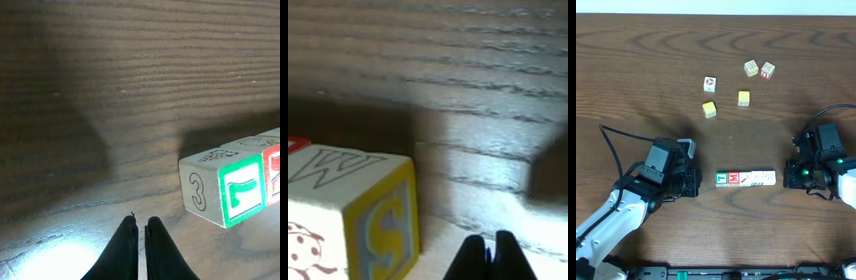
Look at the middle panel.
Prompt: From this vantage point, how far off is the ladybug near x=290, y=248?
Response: Roughly 4.1 inches.

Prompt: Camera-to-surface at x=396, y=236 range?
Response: Roughly 4.5 inches.

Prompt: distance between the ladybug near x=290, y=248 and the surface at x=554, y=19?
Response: Roughly 2.9 inches.

